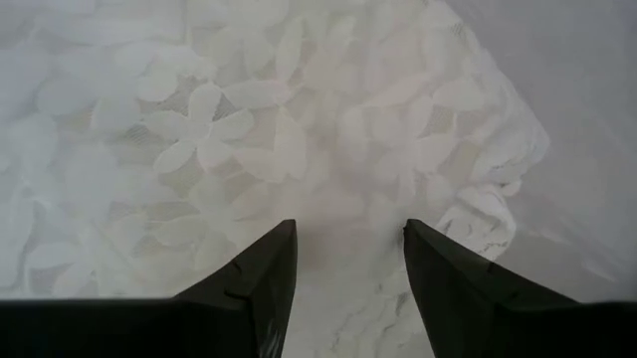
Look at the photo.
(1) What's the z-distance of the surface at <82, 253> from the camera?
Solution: Approximately 11.5 cm.
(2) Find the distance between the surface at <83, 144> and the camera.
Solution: Approximately 11.2 cm.
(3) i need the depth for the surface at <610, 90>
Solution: Approximately 16.9 cm.
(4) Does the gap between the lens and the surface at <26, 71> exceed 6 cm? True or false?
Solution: True.
